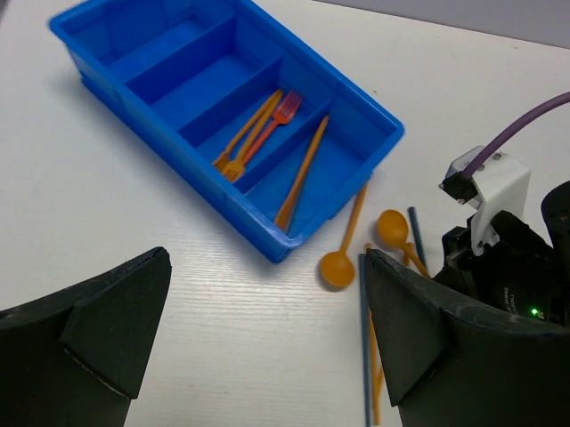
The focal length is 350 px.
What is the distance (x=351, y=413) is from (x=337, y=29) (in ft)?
1.717

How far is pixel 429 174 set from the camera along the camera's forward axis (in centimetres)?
46.8

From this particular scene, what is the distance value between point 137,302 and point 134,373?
0.076 ft

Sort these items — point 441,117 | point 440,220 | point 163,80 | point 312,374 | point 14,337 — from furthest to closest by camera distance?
point 441,117
point 440,220
point 163,80
point 312,374
point 14,337

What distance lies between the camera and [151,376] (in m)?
0.330

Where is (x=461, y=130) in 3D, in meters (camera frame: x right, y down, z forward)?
(0.267, -0.126, 0.506)

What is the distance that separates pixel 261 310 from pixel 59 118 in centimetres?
32.5

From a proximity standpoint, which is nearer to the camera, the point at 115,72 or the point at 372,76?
the point at 115,72

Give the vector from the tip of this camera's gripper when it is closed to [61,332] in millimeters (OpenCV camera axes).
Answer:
(-43, 9, -72)

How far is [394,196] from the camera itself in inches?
17.56

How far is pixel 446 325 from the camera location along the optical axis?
0.076m

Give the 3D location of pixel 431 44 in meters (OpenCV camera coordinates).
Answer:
(0.249, -0.280, 0.563)

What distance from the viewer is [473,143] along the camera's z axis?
50.0 centimetres

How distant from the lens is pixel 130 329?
11.1cm

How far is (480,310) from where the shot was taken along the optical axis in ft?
0.271

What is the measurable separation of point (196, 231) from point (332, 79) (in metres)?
0.230

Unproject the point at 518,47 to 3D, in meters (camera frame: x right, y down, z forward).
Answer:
(0.415, -0.292, 0.596)

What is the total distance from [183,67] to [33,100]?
0.595 feet

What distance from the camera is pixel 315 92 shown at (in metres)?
0.427

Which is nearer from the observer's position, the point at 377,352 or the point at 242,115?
the point at 377,352

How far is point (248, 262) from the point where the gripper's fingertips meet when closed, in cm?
23.8

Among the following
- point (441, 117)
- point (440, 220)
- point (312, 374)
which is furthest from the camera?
point (441, 117)

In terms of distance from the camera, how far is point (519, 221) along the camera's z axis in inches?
10.14

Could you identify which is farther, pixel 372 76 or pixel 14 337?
pixel 372 76

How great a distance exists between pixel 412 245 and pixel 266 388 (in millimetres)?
233

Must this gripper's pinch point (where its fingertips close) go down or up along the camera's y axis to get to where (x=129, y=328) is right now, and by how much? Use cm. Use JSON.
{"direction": "down", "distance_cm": 1.9}

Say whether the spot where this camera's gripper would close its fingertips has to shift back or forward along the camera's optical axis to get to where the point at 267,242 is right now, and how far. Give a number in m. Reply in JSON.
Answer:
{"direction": "forward", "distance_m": 0.202}
